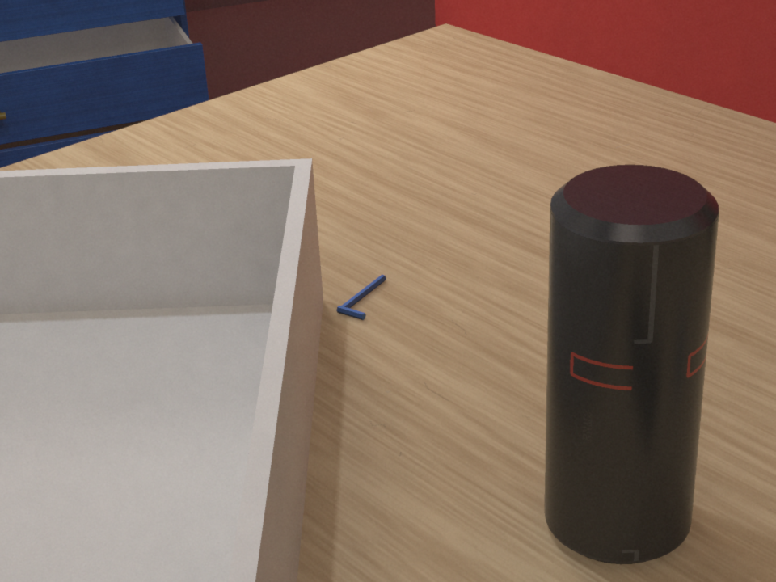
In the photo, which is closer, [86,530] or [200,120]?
[86,530]

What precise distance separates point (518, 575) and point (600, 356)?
0.302ft

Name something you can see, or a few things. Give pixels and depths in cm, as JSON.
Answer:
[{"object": "hex key", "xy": [358, 297], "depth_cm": 62.9}]

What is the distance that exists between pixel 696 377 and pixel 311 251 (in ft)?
0.673

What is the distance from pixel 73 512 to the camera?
0.493 metres

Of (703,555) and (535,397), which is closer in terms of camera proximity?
(703,555)

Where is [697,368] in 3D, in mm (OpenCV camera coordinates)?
(101, 25, 425)

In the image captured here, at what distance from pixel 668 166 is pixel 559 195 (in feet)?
1.161

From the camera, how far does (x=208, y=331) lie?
60.6 cm

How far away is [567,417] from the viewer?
0.436m

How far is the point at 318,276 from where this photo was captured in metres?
0.606

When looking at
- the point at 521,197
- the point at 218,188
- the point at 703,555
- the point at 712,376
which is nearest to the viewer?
the point at 703,555

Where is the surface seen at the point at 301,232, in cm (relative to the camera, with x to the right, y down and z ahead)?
(-3.5, -2.4, 53.1)

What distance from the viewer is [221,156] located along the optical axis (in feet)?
2.605

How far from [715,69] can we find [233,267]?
371 millimetres

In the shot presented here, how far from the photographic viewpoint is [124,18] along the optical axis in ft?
7.526

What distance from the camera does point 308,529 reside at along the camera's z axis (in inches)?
19.03

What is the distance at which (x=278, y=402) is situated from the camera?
1.390 ft
